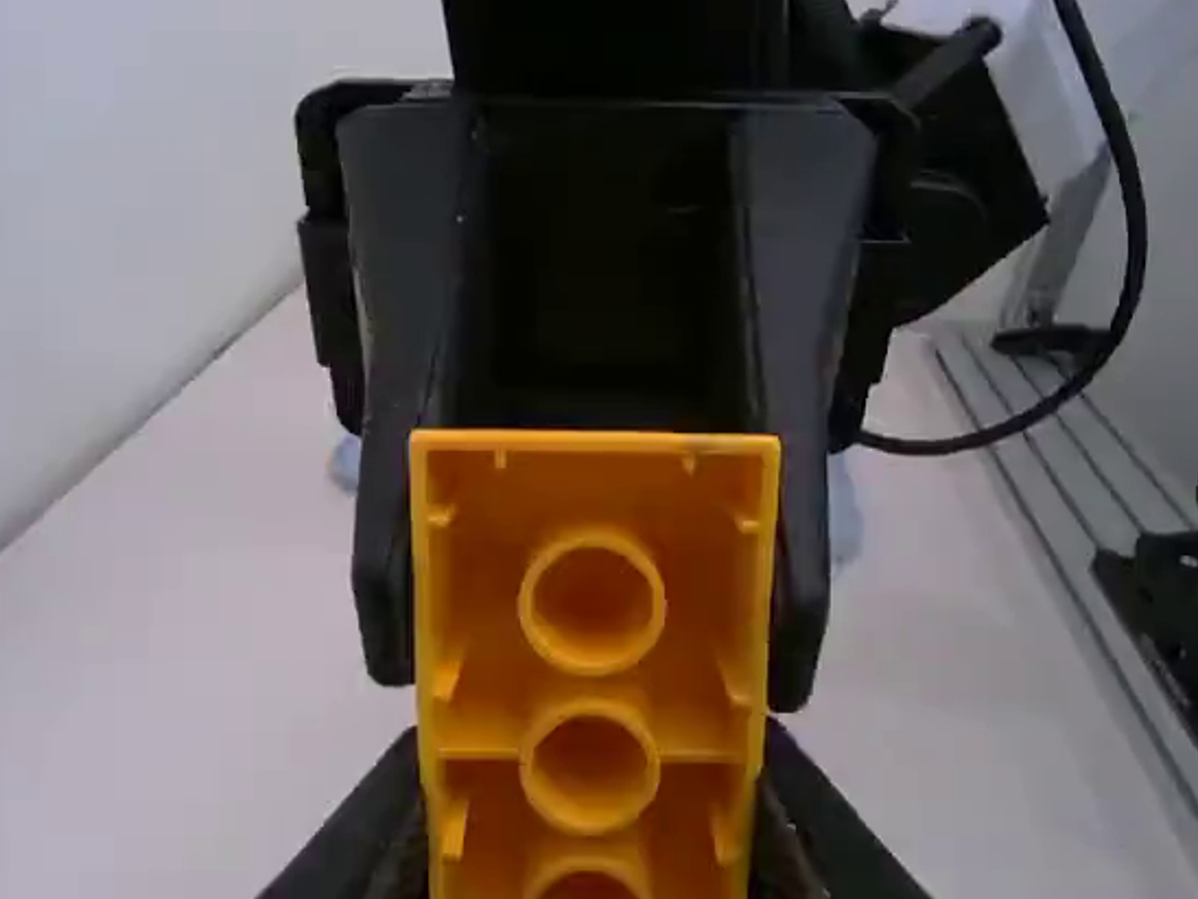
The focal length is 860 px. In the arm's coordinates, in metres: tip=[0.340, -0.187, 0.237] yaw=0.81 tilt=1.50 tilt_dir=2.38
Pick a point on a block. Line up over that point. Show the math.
Block: pixel (591, 598)
Where the gripper would land: (591, 768)
Offset right in the picture ≈ -0.001 m
Offset up in the picture ≈ -0.001 m
Picture right, in the arm's axes = (cos(yaw), sin(yaw)) = (cos(0.81), sin(0.81)) = (0.689, 0.724)
Picture up, in the arm's axes = (-sin(yaw), cos(yaw)) = (-0.724, 0.689)
Move = offset right * picture right + offset up * picture up = -0.001 * (0.689, 0.724) + (-0.001) * (-0.724, 0.689) = (0.000, -0.001) m
New position = tip + move = (0.340, -0.187) + (0.000, -0.001) = (0.340, -0.188) m
Length of the move = sqrt(0.000^2 + (-0.001)^2) = 0.001 m
Lined up to begin with (within 0.02 m)? 0.001 < 0.02, so yes
